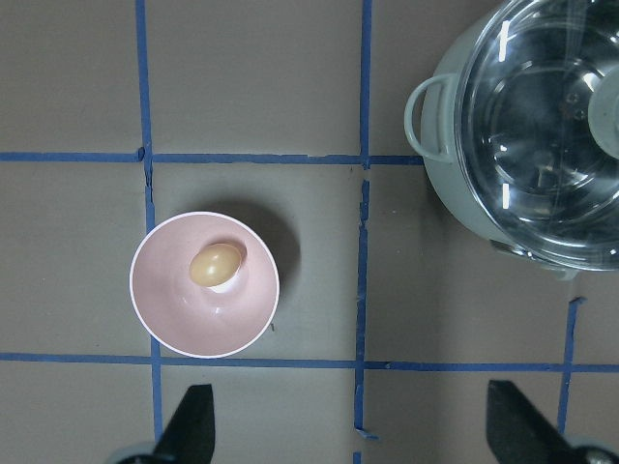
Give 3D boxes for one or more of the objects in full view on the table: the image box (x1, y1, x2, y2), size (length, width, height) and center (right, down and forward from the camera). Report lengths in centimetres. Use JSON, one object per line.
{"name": "pink bowl", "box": [130, 212, 280, 358], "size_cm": [14.6, 13.6, 7.0], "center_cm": [-10.8, 5.3, 47.9]}

